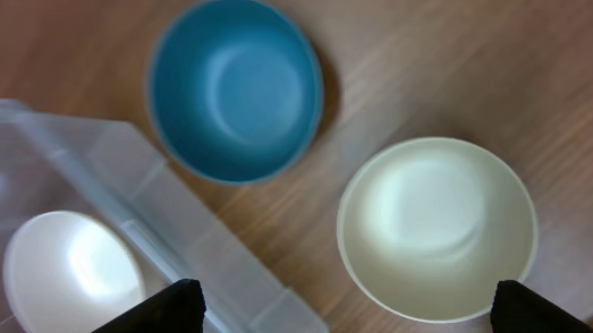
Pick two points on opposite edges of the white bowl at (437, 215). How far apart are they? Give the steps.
Actual size ~ 17.1 cm
Opposite edges: (365, 293), (506, 165)
Apparent size = sqrt((506 - 365)**2 + (293 - 165)**2) = 190 px
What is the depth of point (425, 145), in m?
0.358
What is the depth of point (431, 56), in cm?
36.0
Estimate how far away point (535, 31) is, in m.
0.340
